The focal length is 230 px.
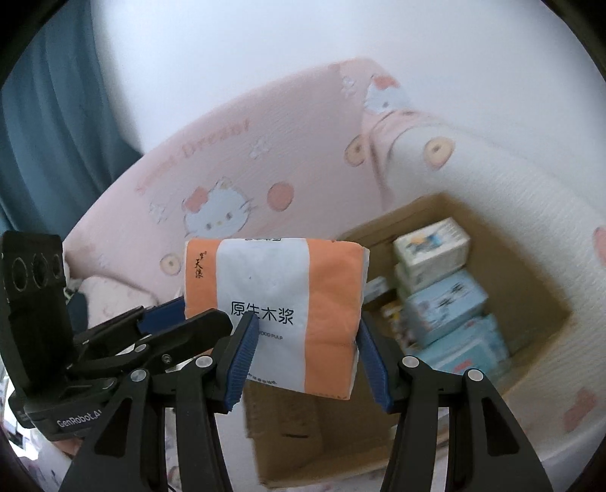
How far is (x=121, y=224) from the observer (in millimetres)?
470

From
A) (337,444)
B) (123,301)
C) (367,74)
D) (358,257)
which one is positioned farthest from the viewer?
(123,301)

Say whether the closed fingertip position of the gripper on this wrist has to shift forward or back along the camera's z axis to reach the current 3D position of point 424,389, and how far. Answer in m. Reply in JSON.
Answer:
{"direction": "back", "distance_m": 0.071}

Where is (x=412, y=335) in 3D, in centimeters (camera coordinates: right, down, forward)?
(15.4, 11.3, 28.6)

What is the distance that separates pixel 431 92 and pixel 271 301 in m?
0.499

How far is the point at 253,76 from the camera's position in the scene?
0.401 m

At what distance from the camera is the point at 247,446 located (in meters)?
0.268

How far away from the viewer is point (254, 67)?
1.289 feet

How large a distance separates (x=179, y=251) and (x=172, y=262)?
37 millimetres

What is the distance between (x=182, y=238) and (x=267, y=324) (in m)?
0.532

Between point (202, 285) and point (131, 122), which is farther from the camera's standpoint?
point (131, 122)

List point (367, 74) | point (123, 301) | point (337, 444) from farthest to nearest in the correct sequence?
point (123, 301) → point (367, 74) → point (337, 444)

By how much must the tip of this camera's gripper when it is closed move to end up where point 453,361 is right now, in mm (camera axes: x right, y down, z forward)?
(176, 88, 80)

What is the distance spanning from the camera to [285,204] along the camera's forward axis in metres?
0.545

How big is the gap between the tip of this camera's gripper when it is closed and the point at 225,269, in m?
0.055

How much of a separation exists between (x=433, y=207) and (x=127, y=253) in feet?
2.321

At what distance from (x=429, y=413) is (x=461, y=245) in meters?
0.263

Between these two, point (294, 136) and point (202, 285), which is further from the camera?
point (294, 136)

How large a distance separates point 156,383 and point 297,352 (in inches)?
3.02

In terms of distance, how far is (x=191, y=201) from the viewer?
536 mm

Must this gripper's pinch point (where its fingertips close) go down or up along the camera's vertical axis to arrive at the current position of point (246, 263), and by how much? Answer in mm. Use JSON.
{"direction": "up", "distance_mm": 31}

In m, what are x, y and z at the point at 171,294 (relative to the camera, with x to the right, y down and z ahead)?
(-0.371, 0.113, 0.578)

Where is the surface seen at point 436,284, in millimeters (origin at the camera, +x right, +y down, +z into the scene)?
(180, 40, 274)

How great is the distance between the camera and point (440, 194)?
0.948 feet

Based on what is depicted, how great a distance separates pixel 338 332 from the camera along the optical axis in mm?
113

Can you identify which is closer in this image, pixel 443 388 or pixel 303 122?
pixel 443 388

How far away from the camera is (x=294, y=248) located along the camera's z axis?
12.1cm
